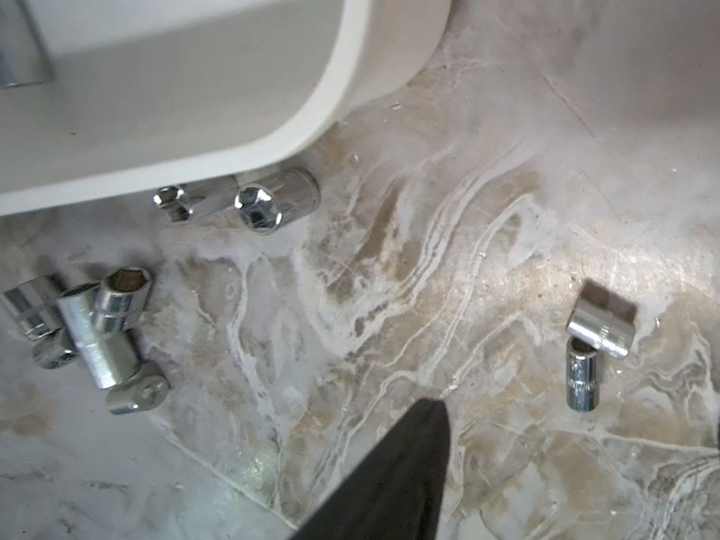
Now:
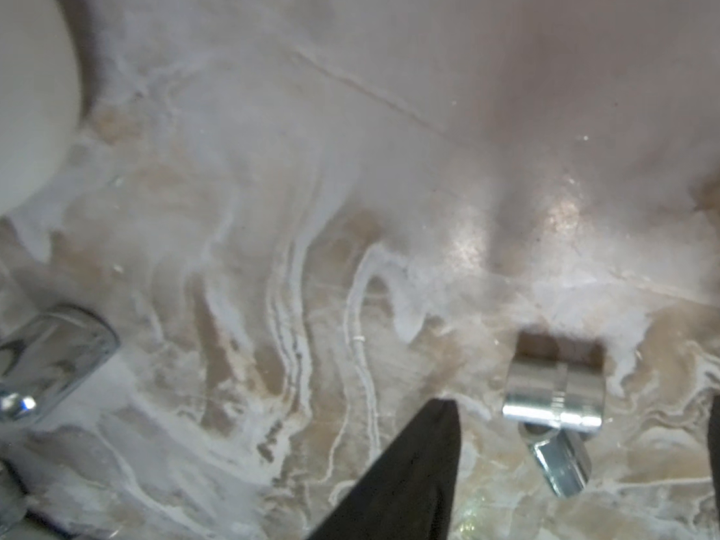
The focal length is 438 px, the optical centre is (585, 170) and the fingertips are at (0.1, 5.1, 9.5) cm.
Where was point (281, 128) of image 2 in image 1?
[512, 110]
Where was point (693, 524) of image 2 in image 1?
[647, 489]
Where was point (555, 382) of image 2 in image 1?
[604, 320]
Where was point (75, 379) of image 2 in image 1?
[276, 225]
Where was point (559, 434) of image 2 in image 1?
[594, 358]
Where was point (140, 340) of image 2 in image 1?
[333, 209]
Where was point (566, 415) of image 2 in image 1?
[607, 342]
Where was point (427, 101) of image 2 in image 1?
[599, 123]
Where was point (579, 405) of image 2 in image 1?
[616, 338]
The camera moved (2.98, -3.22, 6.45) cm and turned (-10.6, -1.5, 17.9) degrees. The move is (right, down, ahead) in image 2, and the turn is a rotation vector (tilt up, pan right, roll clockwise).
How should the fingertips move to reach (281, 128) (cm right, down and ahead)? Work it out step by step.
Same point in image 1: (512, 110)
Lens distortion: small
With the camera's turn undone = (512, 110) rotated by (10.6, 1.5, -17.9) degrees = (493, 51)
Parallax in x = 493 - 281 = 212 px
Pixels from centre = 493 - 585 = -92 px
Depth = (focal length * move right - pixels from centre * move ahead) / parallax = (438 * 2.98 - (-92) * 6.45) / 212 = (1305.24 - (-593.4)) / 212 = 1898.64 / 212 = 9.0 cm
Right of the camera = (x - centre x) * depth / focal length = (281 - 585) * 9.0 / 438 = -6.2 cm
Down from the camera = (y - centre y) * depth / focal length = (128 - 170) * 9.0 / 438 = -0.9 cm
Offset = (right, down, depth) - fingertips = (-6.2, -0.9, 9.0) - (0.1, 5.1, 9.5) = (-6.3, -6.0, -0.5) cm
Between the fingers? no
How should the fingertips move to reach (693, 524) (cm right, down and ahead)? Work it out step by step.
Same point in image 1: (647, 489)
Lens distortion: small
With the camera's turn undone = (647, 489) rotated by (10.6, 1.5, -17.9) degrees = (726, 350)
Parallax in y = 350 - 524 = -174 px
Pixels from centre = 350 - 170 = 180 px
Depth = (focal length * move down - pixels from centre * move ahead) / parallax = (438 * (-3.22) - 180 * 6.45) / (-174) = (-1410.36 - 1161) / (-174) = -2571.36 / (-174) = 14.8 cm
Right of the camera: about 3.6 cm
Down from the camera: about 11.1 cm
Offset = (right, down, depth) - fingertips = (3.6, 11.1, 14.8) - (0.1, 5.1, 9.5) = (3.5, 6.0, 5.3) cm
Between the fingers? no
